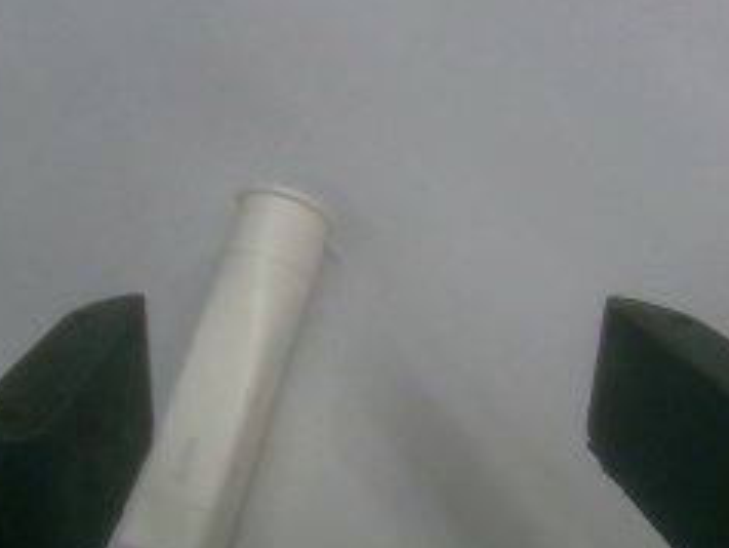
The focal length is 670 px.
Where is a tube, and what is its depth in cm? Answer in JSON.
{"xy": [235, 374], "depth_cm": 15.2}
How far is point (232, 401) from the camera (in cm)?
15.0
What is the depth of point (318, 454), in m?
0.163
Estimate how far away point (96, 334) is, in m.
0.086
